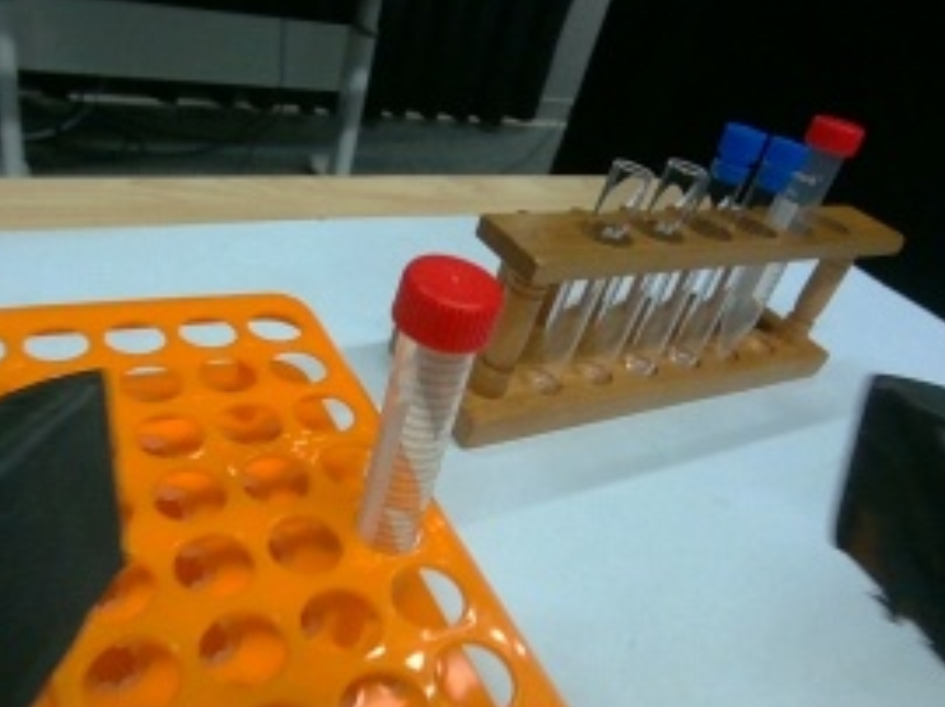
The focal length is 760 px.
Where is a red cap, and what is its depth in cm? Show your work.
Pixel: (449, 306)
Edge pixels: (400, 279), (490, 325)
Size in the image = √((490 - 400)² + (325 - 279)²) = 101 px
Physical size ≈ 2.0 cm
Depth = focal length × physical size / size in the image = 760 × 2.0 / 101 = 15.0 cm
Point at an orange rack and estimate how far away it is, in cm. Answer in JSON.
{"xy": [190, 533], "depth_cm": 17.9}
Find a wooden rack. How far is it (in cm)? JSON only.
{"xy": [666, 253], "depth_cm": 28.7}
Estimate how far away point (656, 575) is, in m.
0.270
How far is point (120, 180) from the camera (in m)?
0.458
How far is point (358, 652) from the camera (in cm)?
16.6
